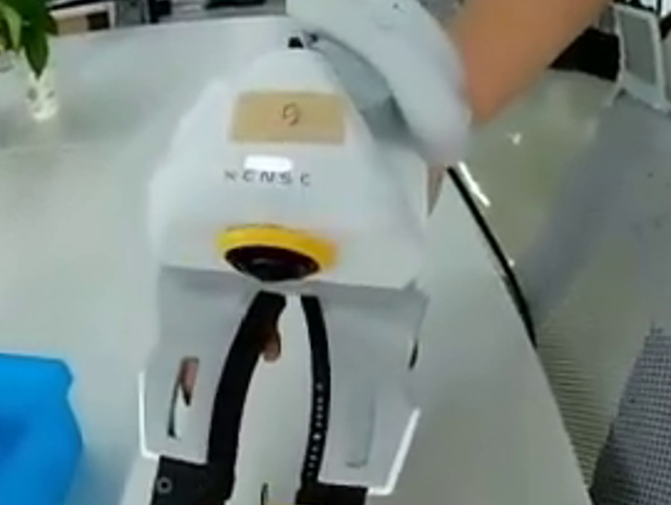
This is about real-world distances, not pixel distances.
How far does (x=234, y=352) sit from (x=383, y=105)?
0.089m

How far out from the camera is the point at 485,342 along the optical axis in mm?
319

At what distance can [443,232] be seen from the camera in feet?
1.419

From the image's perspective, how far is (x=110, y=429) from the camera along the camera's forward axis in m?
0.246

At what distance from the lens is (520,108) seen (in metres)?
3.661

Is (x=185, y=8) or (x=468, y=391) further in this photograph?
(x=185, y=8)

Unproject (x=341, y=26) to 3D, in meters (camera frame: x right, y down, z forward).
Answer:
(0.003, -0.055, 0.119)

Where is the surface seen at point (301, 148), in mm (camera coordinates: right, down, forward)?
(-7, -22, 110)

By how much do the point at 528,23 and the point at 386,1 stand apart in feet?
0.465

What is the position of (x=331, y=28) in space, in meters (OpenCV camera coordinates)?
(0.001, -0.055, 0.121)

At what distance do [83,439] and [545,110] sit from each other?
404.6 cm

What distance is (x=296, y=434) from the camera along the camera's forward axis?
0.254 meters

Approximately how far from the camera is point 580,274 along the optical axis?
12.91 inches

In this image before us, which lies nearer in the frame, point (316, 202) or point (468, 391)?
point (316, 202)

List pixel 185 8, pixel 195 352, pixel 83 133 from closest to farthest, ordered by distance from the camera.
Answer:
pixel 195 352, pixel 83 133, pixel 185 8

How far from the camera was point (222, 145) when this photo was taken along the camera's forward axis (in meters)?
0.111

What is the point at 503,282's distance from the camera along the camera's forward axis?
0.375 m

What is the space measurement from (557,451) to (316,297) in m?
0.175

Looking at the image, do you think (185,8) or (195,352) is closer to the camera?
(195,352)

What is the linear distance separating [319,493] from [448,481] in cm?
11.0

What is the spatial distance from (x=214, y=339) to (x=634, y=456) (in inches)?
9.28

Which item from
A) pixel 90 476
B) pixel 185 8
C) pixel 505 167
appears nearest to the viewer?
pixel 90 476

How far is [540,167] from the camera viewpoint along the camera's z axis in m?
2.707
